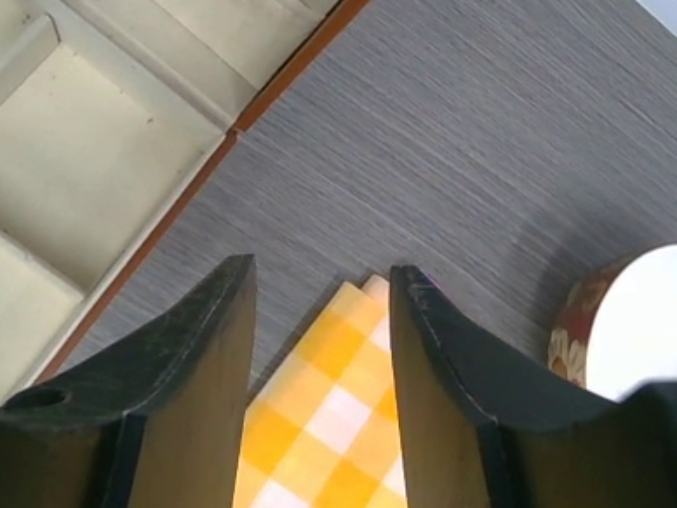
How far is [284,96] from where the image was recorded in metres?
0.33

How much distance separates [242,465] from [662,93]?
0.32 metres

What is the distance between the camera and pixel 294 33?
0.23 metres

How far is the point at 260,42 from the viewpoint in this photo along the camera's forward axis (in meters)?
0.24

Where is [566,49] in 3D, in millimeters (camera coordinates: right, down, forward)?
(130, -117, 381)

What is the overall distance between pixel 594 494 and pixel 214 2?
22.5 cm

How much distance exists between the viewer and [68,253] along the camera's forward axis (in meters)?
0.29

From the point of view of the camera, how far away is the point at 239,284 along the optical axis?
13.0 centimetres

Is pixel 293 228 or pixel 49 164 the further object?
pixel 293 228

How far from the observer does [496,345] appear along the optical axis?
98 millimetres

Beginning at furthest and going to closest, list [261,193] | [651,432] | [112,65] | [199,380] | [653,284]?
[653,284], [261,193], [112,65], [199,380], [651,432]

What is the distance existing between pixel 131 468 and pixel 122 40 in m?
0.22

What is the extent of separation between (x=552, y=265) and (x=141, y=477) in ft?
1.12

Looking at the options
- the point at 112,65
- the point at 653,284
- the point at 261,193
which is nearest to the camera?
the point at 112,65

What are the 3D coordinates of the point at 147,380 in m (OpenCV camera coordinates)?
(-0.023, 0.015, 0.084)

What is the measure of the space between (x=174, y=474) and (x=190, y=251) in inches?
9.58

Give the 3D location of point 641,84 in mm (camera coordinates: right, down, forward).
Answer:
(180, -101, 398)

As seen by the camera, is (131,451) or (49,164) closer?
(131,451)

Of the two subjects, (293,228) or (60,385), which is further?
(293,228)

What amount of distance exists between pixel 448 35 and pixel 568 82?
7.8cm

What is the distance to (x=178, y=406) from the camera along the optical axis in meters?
0.08

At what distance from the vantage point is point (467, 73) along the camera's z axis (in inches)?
14.21

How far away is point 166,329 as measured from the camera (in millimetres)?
103
